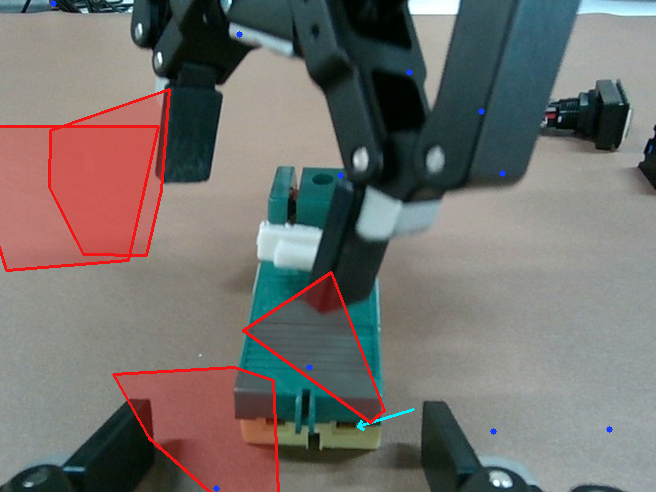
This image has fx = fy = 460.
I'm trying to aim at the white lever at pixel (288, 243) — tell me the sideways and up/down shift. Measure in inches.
0.0 inches right, 2.6 inches up.
